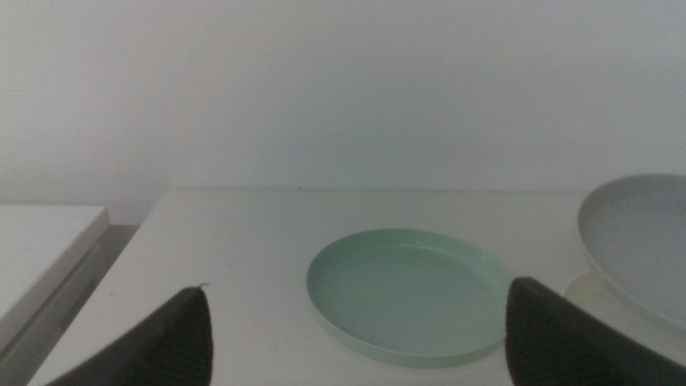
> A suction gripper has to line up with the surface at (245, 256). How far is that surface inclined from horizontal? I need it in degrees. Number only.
0
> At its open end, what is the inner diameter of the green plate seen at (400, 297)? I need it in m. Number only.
0.176
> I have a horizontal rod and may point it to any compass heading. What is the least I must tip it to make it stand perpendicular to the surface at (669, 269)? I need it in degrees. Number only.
86
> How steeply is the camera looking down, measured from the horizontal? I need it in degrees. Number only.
25
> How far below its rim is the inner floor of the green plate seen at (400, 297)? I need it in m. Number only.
0.015
